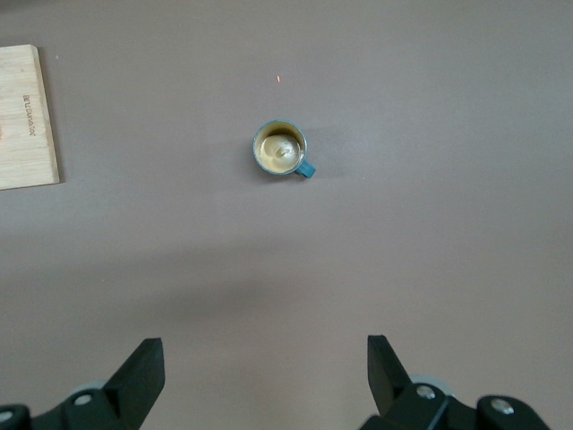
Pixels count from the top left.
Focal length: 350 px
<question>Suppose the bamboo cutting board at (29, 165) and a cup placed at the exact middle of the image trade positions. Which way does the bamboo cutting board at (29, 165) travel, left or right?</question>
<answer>right</answer>
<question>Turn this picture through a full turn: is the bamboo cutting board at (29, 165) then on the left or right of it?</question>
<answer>left</answer>
